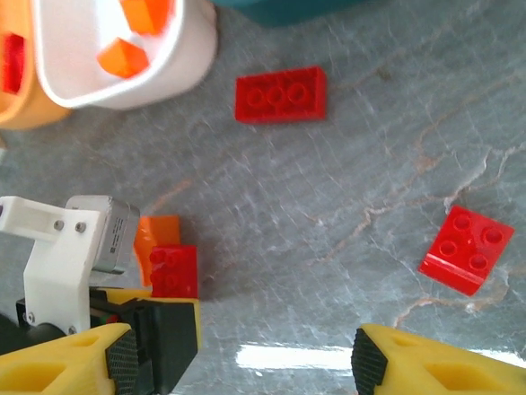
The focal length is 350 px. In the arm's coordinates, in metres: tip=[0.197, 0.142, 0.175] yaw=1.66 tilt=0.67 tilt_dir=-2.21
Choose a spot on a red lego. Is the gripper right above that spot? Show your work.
Red lego: pixel (470, 241)
Where the gripper would land: (367, 253)
Offset right in the picture ≈ 0.058 m
Offset up in the picture ≈ 0.014 m
Picture right, in the arm's axes = (cos(yaw), sin(yaw)) = (cos(1.66), sin(1.66)) = (-0.089, 0.996)
Picture up, in the arm's axes = (-sin(yaw), cos(yaw)) = (-0.996, -0.089)
Move = offset right × picture right + offset up × picture up = 0.058 × (-0.089, 0.996) + 0.014 × (-0.996, -0.089) = (-0.019, 0.057) m
Goal = tip + move = (0.197, 0.142) + (-0.019, 0.057) = (0.178, 0.199) m
Distance to move = √((-0.019)² + 0.057²) = 0.060 m
Lined up (within 0.02 m)? 0.060 ≥ 0.02, so no
